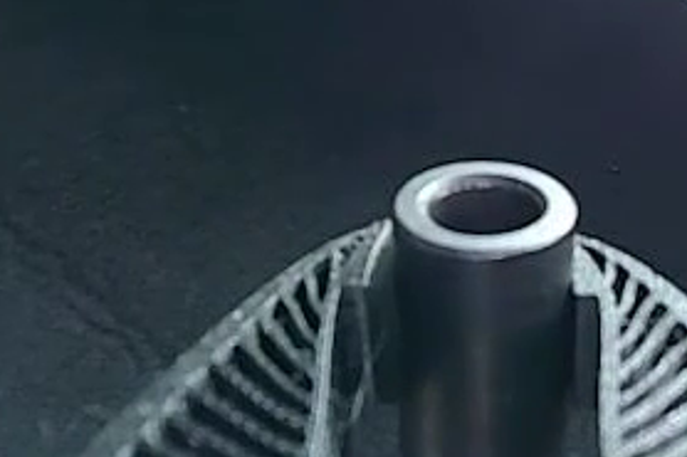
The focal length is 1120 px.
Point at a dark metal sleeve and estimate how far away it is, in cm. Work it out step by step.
Position in the image: (463, 216)
Endpoints: (399, 344), (574, 344)
Span in the image = 574 - 399 = 175 px
True span ~ 1.9 cm
Depth = focal length * true span / span in the image = 1120 * 1.9 / 175 = 12.2 cm
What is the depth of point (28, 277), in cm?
38.5
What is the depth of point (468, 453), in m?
0.126
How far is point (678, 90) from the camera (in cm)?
50.4
